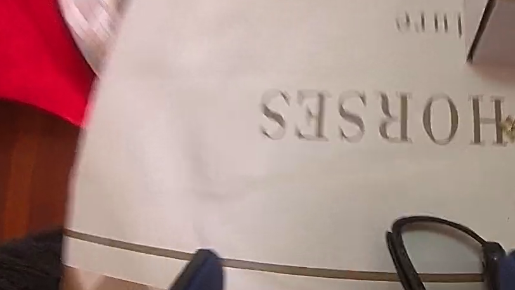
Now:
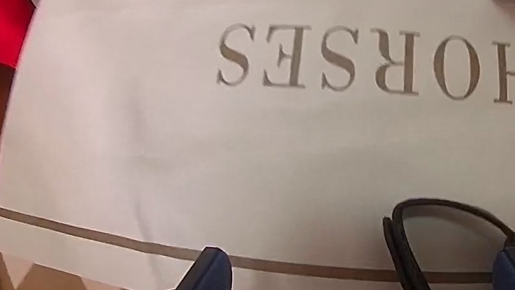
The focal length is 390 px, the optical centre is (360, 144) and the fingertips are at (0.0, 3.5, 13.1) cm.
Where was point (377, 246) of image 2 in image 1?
[381, 254]
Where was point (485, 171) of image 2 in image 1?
[464, 195]
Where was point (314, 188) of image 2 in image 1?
[335, 212]
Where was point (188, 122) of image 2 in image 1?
[239, 165]
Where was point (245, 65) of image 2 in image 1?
[282, 122]
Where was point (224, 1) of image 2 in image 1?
[262, 72]
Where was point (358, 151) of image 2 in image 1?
[367, 184]
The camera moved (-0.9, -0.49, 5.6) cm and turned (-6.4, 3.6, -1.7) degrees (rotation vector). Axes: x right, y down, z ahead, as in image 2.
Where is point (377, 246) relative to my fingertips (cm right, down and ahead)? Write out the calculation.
Match in image 1: (381, 254)
Lens distortion: small
With the camera's turn undone = (381, 254) rotated by (6.4, -3.6, 1.7) degrees = (354, 208)
Parallax in y = 208 - 246 = -38 px
Pixels from centre = 208 - 144 = 64 px
Depth = (focal length × move down - pixels from centre × move ahead) / parallax = (390 × (-0.49) - 64 × 5.6) / (-38) = (-191.1 - 358.4) / (-38) = -549.5 / (-38) = 14.5 cm
Right of the camera = (x - centre x) × depth / focal length = (377 - 360) × 14.5 / 390 = 0.6 cm
Down from the camera = (y - centre y) × depth / focal length = (246 - 144) × 14.5 / 390 = 3.8 cm
Offset = (right, down, depth) - fingertips = (0.6, 3.8, 14.5) - (0.0, 3.5, 13.1) = (0.6, 0.3, 1.4) cm
If I closed now, would that point be between the fingertips? maybe
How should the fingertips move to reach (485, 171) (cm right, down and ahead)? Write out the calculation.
Match in image 1: (464, 195)
Lens distortion: small
With the camera's turn undone = (464, 195) rotated by (6.4, -3.6, 1.7) degrees = (436, 153)
Parallax in x = 436 - 485 = -49 px
Pixels from centre = 436 - 360 = 76 px
Depth = (focal length × move right - pixels from centre × move ahead) / parallax = (390 × (-0.9) - 76 × 5.6) / (-49) = (-351 - 425.6) / (-49) = -776.6 / (-49) = 15.8 cm
Right of the camera ≈ 5.3 cm
Down from the camera ≈ 1.1 cm
Offset = (right, down, depth) - fingertips = (5.3, 1.1, 15.8) - (0.0, 3.5, 13.1) = (5.3, -2.4, 2.7) cm
If I closed now, would that point be between the fingertips? no
